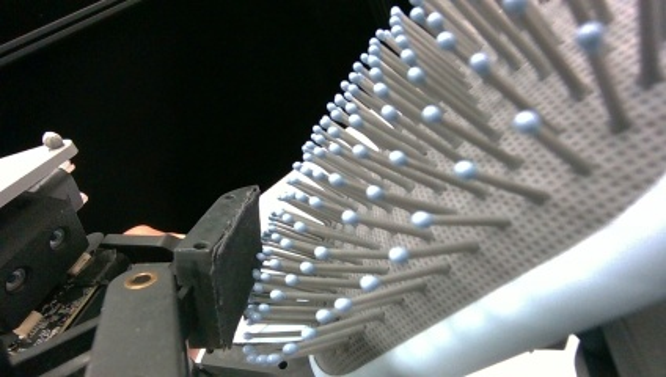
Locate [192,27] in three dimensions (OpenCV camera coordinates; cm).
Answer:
(-43.7, -50.2, 106.1)

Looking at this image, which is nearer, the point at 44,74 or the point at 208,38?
the point at 44,74

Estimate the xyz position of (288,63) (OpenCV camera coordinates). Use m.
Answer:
(-0.163, -0.461, 1.264)

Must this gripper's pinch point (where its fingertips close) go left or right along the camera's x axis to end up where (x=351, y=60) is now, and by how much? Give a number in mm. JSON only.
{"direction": "right", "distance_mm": 68}

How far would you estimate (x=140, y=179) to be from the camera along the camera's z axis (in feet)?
3.48

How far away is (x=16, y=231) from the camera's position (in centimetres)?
12.3

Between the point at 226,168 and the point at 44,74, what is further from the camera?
the point at 226,168

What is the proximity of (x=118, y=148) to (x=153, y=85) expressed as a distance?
215 millimetres

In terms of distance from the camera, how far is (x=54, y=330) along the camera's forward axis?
128mm

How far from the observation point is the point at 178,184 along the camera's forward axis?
1.13 metres

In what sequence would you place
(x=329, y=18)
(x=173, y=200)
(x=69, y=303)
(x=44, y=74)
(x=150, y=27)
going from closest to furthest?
(x=69, y=303), (x=44, y=74), (x=150, y=27), (x=173, y=200), (x=329, y=18)

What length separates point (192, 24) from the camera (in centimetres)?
106.0

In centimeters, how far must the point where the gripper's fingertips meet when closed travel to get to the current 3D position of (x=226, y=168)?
116.7

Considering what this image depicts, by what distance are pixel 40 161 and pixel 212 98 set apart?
109.3cm

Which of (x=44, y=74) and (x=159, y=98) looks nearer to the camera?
(x=44, y=74)

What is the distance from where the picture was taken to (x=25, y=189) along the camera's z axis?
12.1 cm

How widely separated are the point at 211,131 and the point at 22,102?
47.8 cm

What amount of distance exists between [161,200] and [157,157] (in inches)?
5.48

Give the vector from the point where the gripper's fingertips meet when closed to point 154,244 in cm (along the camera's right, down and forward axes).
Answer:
(-9.2, 2.0, 4.6)

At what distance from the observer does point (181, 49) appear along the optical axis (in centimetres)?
105.5

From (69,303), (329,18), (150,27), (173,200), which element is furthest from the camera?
(329,18)

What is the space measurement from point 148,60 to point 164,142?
24.5 cm

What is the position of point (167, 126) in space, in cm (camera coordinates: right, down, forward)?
(-52.2, -19.5, 107.7)

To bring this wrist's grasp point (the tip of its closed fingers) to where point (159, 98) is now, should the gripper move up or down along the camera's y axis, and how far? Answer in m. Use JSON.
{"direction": "up", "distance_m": 0.283}

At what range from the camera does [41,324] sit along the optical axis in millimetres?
131

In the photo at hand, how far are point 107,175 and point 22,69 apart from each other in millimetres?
320

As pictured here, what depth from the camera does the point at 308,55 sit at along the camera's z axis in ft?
4.26
